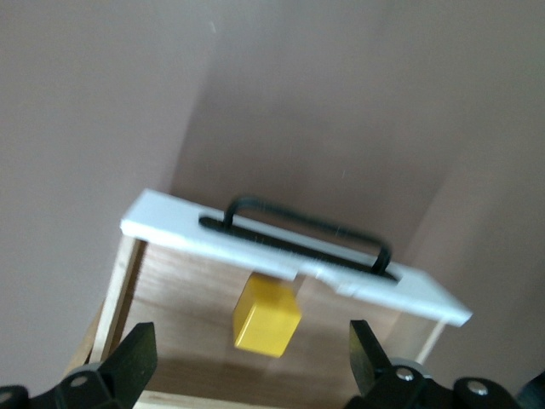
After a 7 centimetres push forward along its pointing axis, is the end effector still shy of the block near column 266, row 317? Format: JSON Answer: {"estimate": true}
